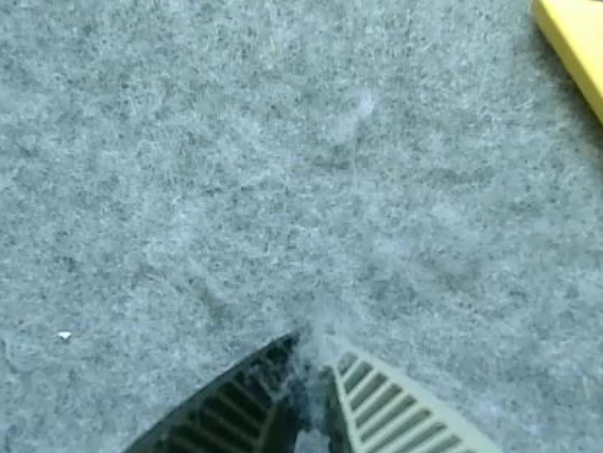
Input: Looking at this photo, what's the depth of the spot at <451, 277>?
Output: Roughly 13.2 centimeters.
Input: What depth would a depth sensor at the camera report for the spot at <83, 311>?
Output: 15.3 centimeters, roughly.
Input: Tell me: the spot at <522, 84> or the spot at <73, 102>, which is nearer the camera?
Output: Closer: the spot at <522, 84>
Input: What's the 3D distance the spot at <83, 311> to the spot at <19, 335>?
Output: I'd say 1.7 centimeters.
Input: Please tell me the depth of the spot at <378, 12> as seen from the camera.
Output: The depth is 14.3 centimeters.
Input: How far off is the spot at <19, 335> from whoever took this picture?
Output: Maybe 15.7 centimeters.
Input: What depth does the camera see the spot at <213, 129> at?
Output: It's 14.9 centimeters away.
